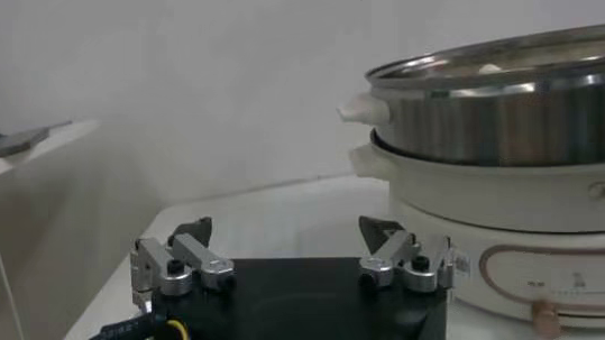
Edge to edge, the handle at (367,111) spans 0.053 meters.
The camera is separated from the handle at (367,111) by 0.363 meters.
